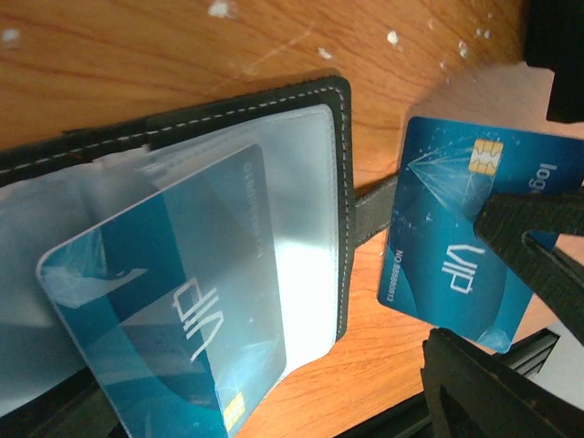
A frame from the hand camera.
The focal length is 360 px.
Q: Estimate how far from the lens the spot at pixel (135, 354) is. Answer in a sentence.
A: The distance from the camera to the spot at pixel (135, 354) is 7.3 centimeters.
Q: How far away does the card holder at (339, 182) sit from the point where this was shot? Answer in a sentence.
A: The z-distance from the camera to the card holder at (339, 182) is 11.3 centimeters.
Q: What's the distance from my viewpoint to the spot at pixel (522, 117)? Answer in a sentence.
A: The spot at pixel (522, 117) lies at roughly 18.3 centimeters from the camera.
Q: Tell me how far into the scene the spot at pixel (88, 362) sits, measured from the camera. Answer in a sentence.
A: Looking through the camera, the spot at pixel (88, 362) is about 6.7 centimeters away.
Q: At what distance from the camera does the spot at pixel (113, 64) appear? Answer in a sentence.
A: The picture puts the spot at pixel (113, 64) at a depth of 6.8 centimeters.
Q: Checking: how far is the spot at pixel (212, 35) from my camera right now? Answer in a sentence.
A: Along the camera's viewing axis, the spot at pixel (212, 35) is 7.7 centimeters out.
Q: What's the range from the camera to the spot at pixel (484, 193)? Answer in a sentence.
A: The z-distance from the camera to the spot at pixel (484, 193) is 12.0 centimeters.
